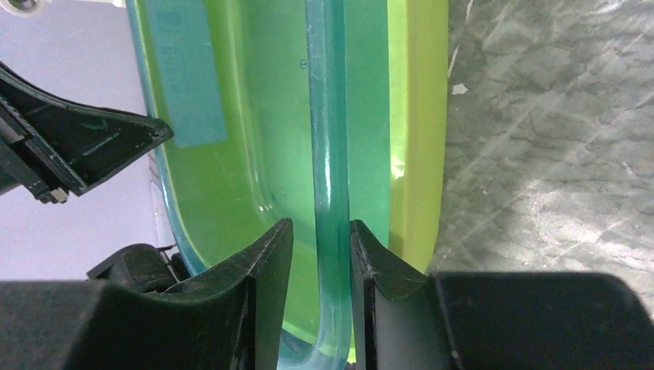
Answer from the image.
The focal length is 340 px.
Which of these is closer to the viewer: the surface at column 43, row 128 or the surface at column 199, row 94?
(A) the surface at column 199, row 94
(B) the surface at column 43, row 128
=> B
Which has the lower depth value, the surface at column 327, row 264 or the surface at column 490, row 132?
(A) the surface at column 490, row 132
(B) the surface at column 327, row 264
=> B
From the camera's point of view, is the surface at column 590, row 34 or the surface at column 99, row 163 farther away?
(A) the surface at column 590, row 34
(B) the surface at column 99, row 163
=> B
From this vantage point, how far off is the surface at column 409, row 45?
(A) 128 millimeters
(B) 220 millimeters
=> A
Can you estimate how far the surface at column 99, row 163 is from the surface at column 590, row 34?
(A) 471 millimeters
(B) 317 millimeters
=> B
